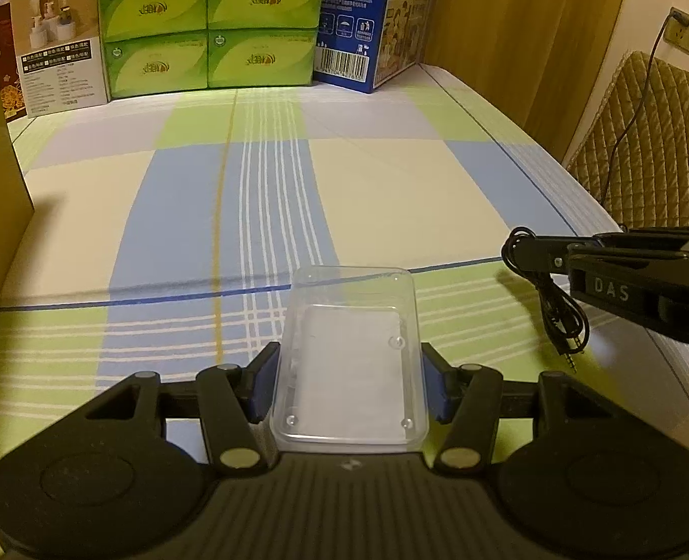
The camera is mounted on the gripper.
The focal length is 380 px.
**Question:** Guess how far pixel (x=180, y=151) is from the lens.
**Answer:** approx. 30.3 cm

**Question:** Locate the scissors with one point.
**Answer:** I can't tell, because I don't see any scissors.

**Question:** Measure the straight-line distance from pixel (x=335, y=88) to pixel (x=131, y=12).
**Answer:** approx. 27.9 cm

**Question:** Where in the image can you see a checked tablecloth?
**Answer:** (x=384, y=181)

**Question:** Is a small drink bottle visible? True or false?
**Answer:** false

